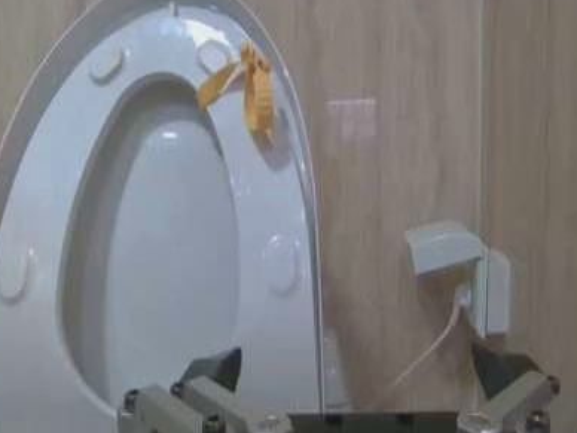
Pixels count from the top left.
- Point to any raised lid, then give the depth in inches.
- (158, 237), 24 inches
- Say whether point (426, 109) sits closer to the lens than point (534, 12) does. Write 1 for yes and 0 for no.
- 0
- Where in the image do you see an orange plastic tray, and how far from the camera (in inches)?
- No orange plastic tray in view.
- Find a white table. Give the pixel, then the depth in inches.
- No white table visible.
